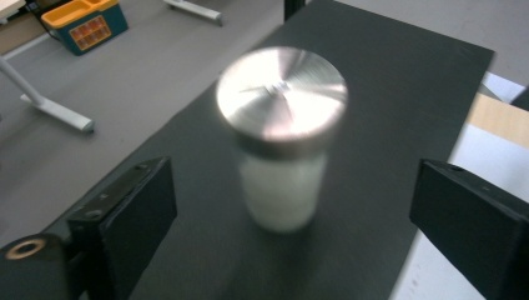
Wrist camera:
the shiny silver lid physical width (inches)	2.2
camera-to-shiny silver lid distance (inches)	4.6
